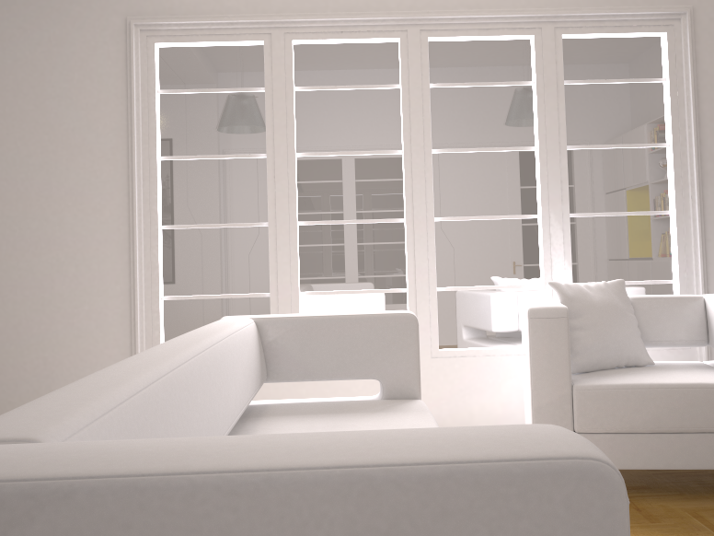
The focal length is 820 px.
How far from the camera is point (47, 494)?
0.82 m

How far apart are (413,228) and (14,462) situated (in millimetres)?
3959

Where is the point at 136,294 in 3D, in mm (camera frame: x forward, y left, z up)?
(4688, 1253, -147)

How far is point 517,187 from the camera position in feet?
15.8

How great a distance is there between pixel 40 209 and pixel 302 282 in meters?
1.55

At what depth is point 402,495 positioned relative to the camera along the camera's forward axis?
2.71 ft

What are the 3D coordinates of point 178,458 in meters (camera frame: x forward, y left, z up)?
(0.88, 0.19, -0.20)

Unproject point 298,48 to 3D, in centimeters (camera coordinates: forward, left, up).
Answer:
(478, 35, 130)

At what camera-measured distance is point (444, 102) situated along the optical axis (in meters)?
4.79

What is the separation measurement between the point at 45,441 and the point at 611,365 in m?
3.33

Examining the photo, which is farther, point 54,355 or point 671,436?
point 54,355

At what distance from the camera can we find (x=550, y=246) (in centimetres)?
476

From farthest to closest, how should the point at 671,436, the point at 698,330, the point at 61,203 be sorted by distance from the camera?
the point at 61,203, the point at 698,330, the point at 671,436

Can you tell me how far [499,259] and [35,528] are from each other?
4.15 m

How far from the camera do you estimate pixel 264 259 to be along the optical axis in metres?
4.79

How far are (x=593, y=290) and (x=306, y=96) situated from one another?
6.55 feet

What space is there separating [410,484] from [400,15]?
4232 mm

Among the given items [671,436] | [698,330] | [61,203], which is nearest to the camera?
[671,436]

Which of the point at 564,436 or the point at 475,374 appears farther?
the point at 475,374

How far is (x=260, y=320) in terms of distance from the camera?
326 cm

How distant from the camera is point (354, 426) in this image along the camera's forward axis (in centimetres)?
267

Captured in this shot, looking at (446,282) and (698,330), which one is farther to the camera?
(446,282)

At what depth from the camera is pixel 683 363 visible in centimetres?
410
